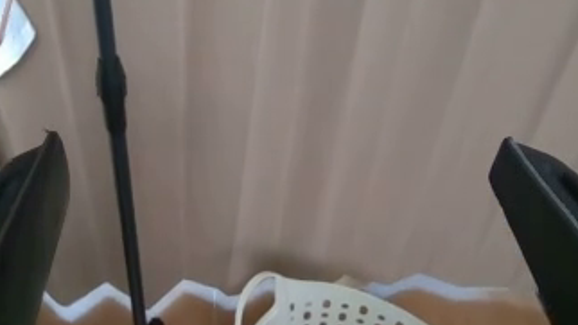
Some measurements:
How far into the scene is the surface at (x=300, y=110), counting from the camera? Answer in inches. The surface at (x=300, y=110) sits about 40.4 in away.
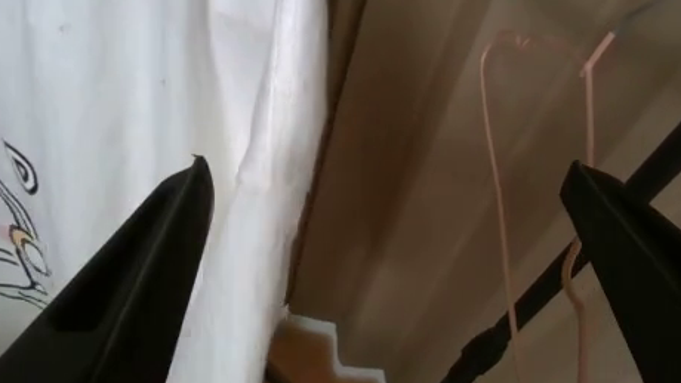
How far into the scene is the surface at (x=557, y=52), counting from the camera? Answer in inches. The surface at (x=557, y=52) sits about 22.8 in away.
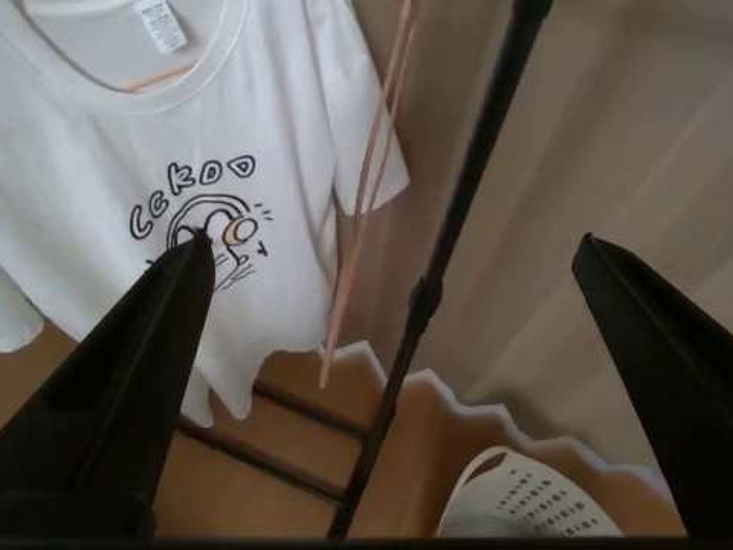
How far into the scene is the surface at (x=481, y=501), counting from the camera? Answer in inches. The surface at (x=481, y=501) sits about 41.9 in away.
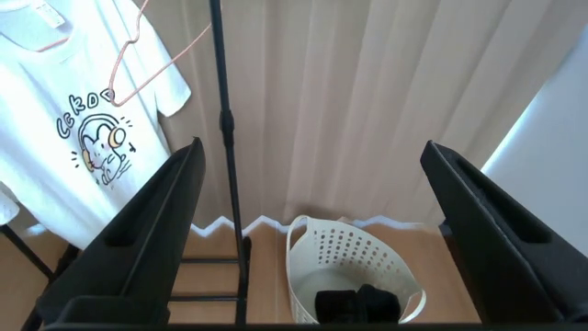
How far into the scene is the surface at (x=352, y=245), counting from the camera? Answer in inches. The surface at (x=352, y=245) sits about 44.8 in away.
